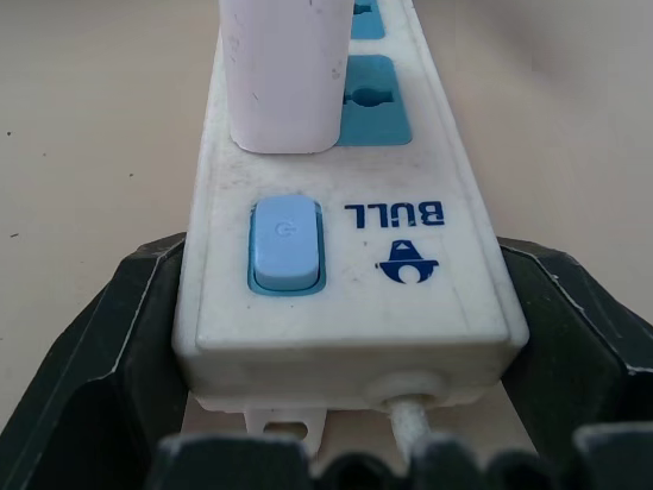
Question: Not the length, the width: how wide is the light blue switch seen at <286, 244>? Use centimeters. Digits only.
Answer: 1.1

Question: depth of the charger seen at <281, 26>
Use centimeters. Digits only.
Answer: 7.5

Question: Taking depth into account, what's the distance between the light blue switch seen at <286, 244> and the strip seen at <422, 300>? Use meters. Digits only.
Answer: 0.023

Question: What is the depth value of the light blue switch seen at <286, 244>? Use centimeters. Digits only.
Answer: 7.7

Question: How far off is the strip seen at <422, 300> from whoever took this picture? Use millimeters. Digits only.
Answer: 74

